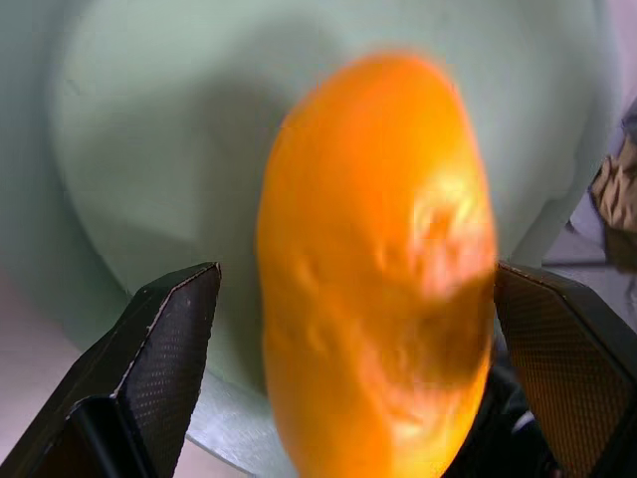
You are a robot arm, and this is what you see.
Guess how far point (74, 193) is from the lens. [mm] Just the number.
88
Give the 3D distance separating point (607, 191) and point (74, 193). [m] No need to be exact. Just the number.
1.09
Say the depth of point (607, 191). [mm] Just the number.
899
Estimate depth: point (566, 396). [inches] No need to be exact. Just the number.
3
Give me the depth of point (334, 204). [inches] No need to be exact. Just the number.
3
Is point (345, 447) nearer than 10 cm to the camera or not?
yes
